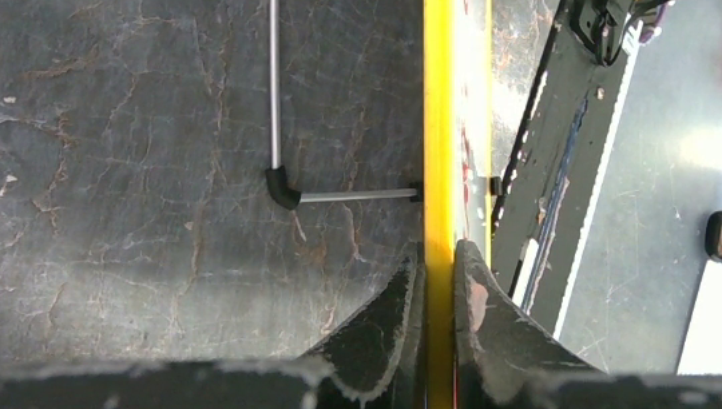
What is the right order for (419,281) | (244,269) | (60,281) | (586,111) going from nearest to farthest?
(419,281), (60,281), (244,269), (586,111)

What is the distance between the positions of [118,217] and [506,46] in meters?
0.295

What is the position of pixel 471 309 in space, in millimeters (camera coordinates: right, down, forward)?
(19, 18, 98)

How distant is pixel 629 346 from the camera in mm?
584

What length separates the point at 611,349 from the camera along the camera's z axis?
56.3cm

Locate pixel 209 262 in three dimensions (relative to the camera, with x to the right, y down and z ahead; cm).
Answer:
(-7.4, 2.9, 30.5)

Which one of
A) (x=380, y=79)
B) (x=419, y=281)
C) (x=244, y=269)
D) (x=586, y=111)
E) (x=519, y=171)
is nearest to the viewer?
(x=419, y=281)

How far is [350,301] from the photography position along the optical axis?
1.183ft

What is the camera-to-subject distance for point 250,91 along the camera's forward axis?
30.9 cm

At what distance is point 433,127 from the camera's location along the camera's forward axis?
4.68 inches

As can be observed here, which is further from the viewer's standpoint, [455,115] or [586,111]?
[586,111]

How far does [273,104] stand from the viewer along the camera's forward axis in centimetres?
31.3

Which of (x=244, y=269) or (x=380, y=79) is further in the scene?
(x=380, y=79)

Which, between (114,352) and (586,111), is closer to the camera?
(114,352)

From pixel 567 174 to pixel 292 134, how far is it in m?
0.273

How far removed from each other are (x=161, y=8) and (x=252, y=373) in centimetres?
27.7

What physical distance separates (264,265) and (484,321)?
241 mm

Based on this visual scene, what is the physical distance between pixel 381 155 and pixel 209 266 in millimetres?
123

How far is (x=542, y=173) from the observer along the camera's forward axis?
468 mm

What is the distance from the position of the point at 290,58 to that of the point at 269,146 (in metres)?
0.050

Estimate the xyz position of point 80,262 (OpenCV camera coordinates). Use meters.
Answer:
(-0.120, 0.025, 0.271)

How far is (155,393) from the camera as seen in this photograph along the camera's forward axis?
3.7 centimetres

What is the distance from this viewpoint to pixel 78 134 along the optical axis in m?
0.265
